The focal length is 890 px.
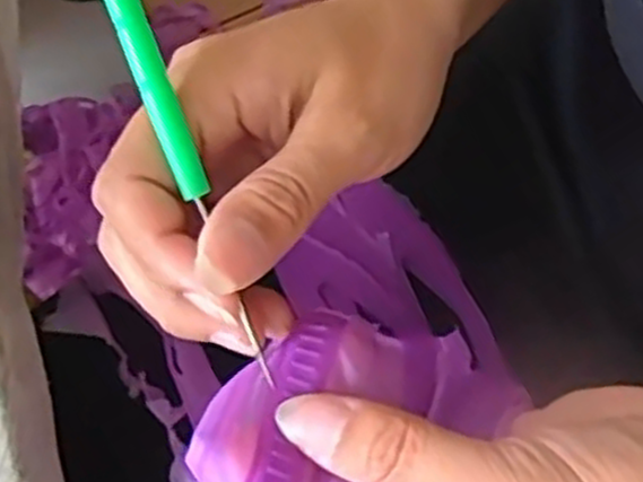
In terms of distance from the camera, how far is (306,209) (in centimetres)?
23.4

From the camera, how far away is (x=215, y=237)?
22.1 centimetres

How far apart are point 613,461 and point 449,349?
2.84 inches

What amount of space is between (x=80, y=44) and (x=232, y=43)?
0.902 m

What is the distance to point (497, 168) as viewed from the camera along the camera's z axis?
0.420m

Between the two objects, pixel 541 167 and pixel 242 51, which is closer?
pixel 242 51

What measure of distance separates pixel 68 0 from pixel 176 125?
1.047 meters

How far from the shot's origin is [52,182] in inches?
31.30

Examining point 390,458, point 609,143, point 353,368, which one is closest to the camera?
point 390,458

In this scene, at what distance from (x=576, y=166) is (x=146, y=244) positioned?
0.249m

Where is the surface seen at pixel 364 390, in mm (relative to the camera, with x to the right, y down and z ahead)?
(12, 41, 244)

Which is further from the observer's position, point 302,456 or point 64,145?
point 64,145

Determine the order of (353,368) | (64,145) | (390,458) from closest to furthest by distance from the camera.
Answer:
(390,458), (353,368), (64,145)

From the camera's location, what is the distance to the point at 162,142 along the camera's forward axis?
0.227 metres

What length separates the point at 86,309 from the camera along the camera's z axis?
16.45 inches

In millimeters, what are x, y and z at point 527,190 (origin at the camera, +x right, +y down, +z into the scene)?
(97, -24, 414)

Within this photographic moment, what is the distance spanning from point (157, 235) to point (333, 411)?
0.210ft

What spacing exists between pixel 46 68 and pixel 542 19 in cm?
77.1

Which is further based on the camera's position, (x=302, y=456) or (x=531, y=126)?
(x=531, y=126)

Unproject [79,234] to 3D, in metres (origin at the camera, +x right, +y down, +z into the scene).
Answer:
(-0.202, -0.006, 0.746)

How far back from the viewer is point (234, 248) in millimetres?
221

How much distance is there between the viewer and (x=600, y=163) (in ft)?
1.331

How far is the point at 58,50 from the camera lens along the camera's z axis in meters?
1.061
